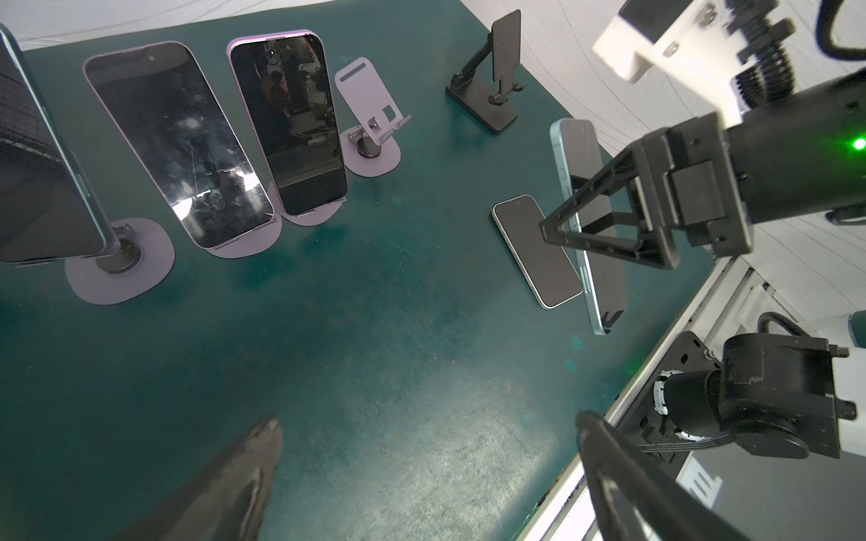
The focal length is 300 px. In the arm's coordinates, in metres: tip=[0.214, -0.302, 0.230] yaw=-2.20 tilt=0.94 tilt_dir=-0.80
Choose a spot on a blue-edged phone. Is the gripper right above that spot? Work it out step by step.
Blue-edged phone: at (578, 140)
Where the gripper would land: (370, 426)
Error right in the picture ≈ 0.114 m
Error up in the picture ≈ 0.166 m
Picture right, in the arm's axes = (cos(yaw), sin(yaw)) = (cos(-2.20), sin(-2.20)) = (-0.589, -0.808)
Picture up, in the arm's axes = (-sin(yaw), cos(yaw)) = (0.808, -0.589)
Move = error right * picture right + error up * picture up = 0.114 * (-0.589, -0.808) + 0.166 * (0.808, -0.589) = (0.067, -0.190) m
Goal = tip + move = (0.214, -0.302) + (0.067, -0.190) = (0.281, -0.492) m
Length of the move = sqrt(0.067^2 + (-0.190)^2) = 0.201 m
Lined up (within 0.02 m)? 0.201 >= 0.02, so no
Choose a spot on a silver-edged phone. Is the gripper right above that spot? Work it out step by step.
Silver-edged phone: at (537, 250)
Where the gripper would land: (370, 426)
Error right in the picture ≈ 0.204 m
Error up in the picture ≈ 0.193 m
Picture right, in the arm's axes = (cos(yaw), sin(yaw)) = (cos(-2.20), sin(-2.20)) = (-0.589, -0.808)
Picture up, in the arm's axes = (-sin(yaw), cos(yaw)) = (0.808, -0.589)
Move = error right * picture right + error up * picture up = 0.204 * (-0.589, -0.808) + 0.193 * (0.808, -0.589) = (0.036, -0.279) m
Goal = tip + move = (0.214, -0.302) + (0.036, -0.279) = (0.250, -0.581) m
Length of the move = sqrt(0.036^2 + (-0.279)^2) = 0.281 m
Lined up (within 0.02 m)? 0.281 >= 0.02, so no
